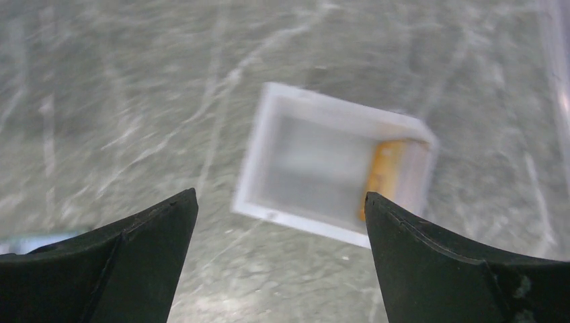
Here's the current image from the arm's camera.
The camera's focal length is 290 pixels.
What is the distance between the camera and the point at (x=552, y=225)? Report lengths in centimetres. Return JSON.

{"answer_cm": 32.3}

From this vantage point, how far off is the point at (x=301, y=50)? Report lengths in centimetres. Return JSON.

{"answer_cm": 34.8}

Please report the distance between the lens and the point at (x=45, y=188). Report lengths in centimetres. Return JSON.

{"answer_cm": 34.3}

Which of these is closer to the viewer: the point at (x=323, y=166) or the point at (x=122, y=227)? Return JSON.

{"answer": "point at (x=122, y=227)"}

Is the point at (x=389, y=249) nearer to the point the photo was taken from than the point at (x=359, y=50)? Return JSON.

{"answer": true}

